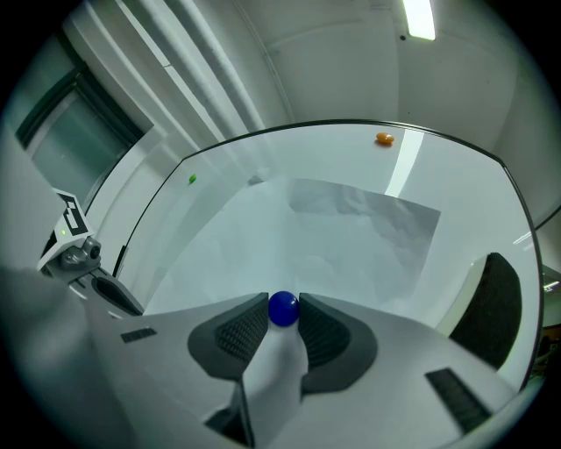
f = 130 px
1. Range to the blue magnet at 282,309, in mm? Number only.
99
2. Depth difference? pixel 273,109 vs. pixel 179,272. In mm, please. Number only.
1074
3. What's the camera depth reading for pixel 173,212, in mm? Number only.
284
4. Pixel 329,249 from the blue magnet at 282,309, distance, in mm? Number only.
66
5. hey which is further back, pixel 173,280 or pixel 273,300
pixel 173,280
6. What's the distance between pixel 179,272 and pixel 273,300, in mm? Number only.
170
